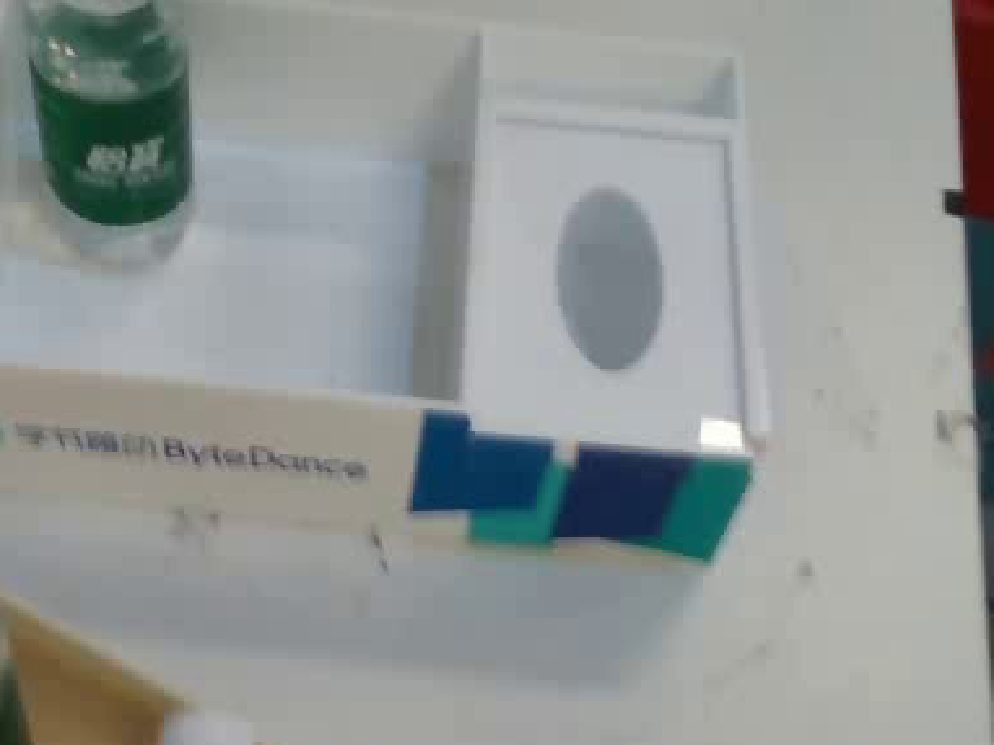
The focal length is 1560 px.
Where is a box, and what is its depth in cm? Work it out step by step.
Location: (455, 310)
Edge pixels: (324, 523), (375, 14)
Size in pixels = sqrt((375 - 324)**2 + (523 - 14)**2) = 512 px
Physical size ~ 21.2 cm
Distance = focal length * physical size / size in pixels = 1560 * 21.2 / 512 = 64.6 cm
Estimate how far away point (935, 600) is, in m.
0.609
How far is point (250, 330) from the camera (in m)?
0.649
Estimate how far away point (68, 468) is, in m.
0.587
